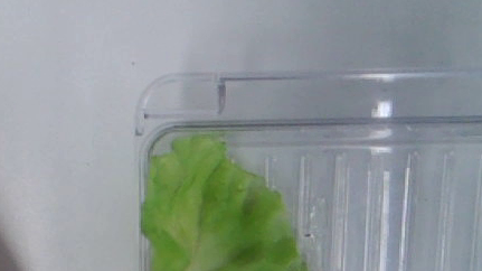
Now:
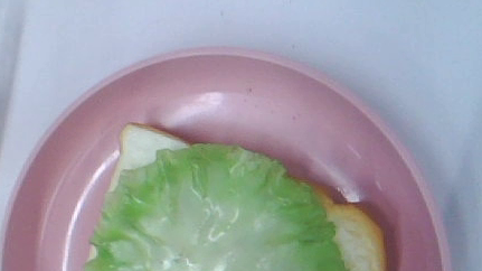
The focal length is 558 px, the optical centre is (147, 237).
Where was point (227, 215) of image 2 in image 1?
out of view
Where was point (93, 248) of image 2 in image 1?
out of view
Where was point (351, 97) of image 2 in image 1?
out of view
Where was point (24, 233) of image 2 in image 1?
out of view
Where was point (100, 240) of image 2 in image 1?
out of view
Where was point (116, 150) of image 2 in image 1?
out of view
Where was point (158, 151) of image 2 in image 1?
out of view
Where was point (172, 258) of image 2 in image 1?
out of view
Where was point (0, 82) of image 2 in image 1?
out of view
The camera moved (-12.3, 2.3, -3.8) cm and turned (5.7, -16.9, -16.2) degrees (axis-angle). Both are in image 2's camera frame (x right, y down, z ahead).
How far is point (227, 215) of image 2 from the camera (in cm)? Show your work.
Same point in image 1: out of view, so can't triangulate
Depth by eye ≈ 23.7 cm
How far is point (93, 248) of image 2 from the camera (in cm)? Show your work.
Same point in image 1: out of view, so can't triangulate
Depth by eye ≈ 26.5 cm
